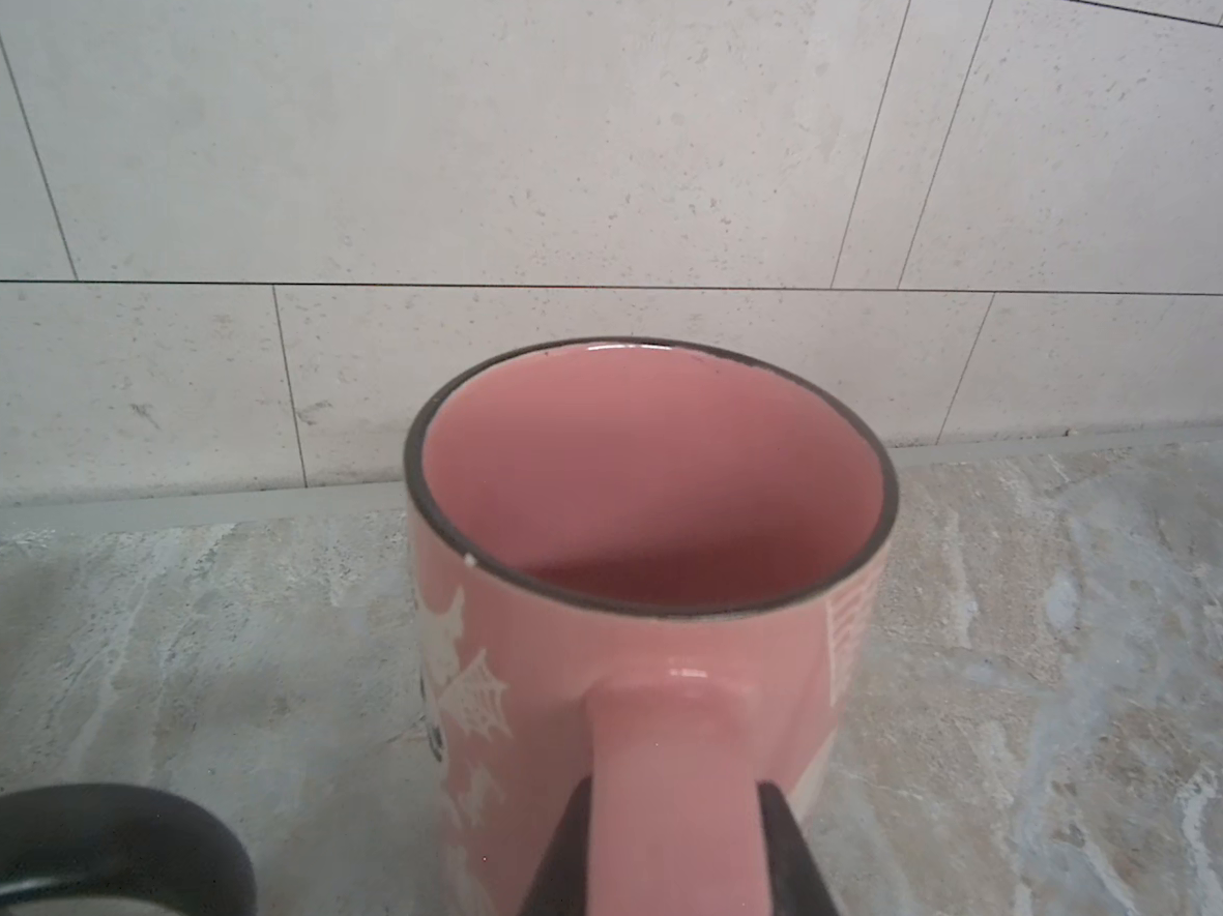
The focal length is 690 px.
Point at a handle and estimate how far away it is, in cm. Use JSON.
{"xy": [679, 897], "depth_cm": 5.9}
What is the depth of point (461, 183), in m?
0.256
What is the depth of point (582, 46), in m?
0.243
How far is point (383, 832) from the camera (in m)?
0.177
